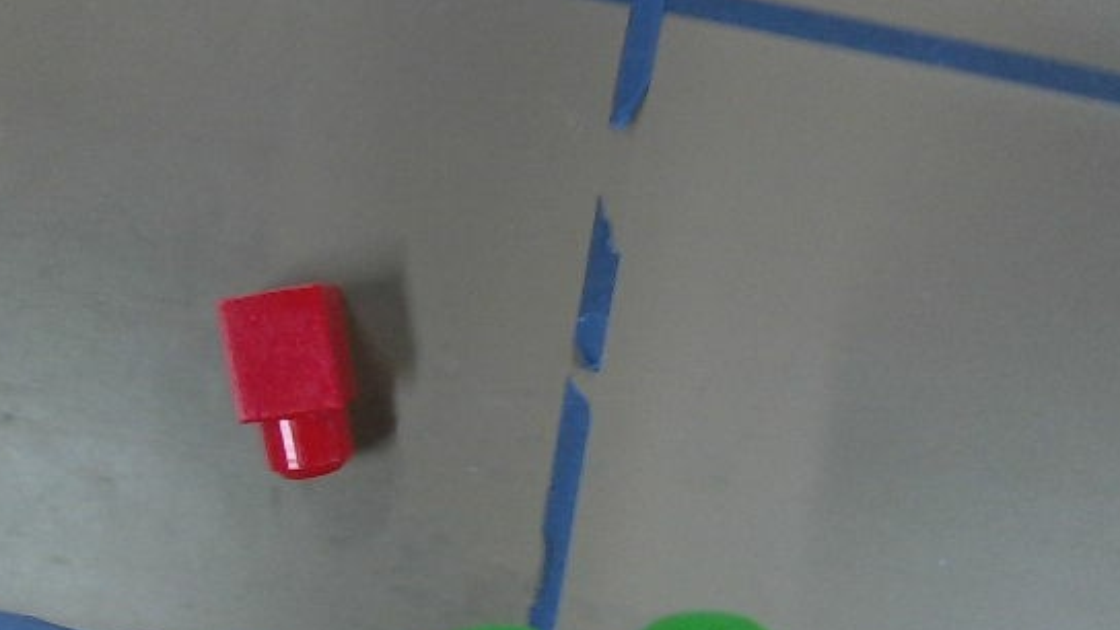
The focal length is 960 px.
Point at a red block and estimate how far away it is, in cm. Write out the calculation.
Pixel: (287, 334)
Endpoints: (279, 291), (310, 476)
Size in the image = sqrt((310 - 279)^2 + (476 - 291)^2) = 188 px
Physical size: about 5.6 cm
Distance = focal length * physical size / size in the image = 960 * 5.6 / 188 = 28.6 cm
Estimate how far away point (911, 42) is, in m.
0.302
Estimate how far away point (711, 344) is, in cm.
31.3
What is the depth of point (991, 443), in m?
0.319
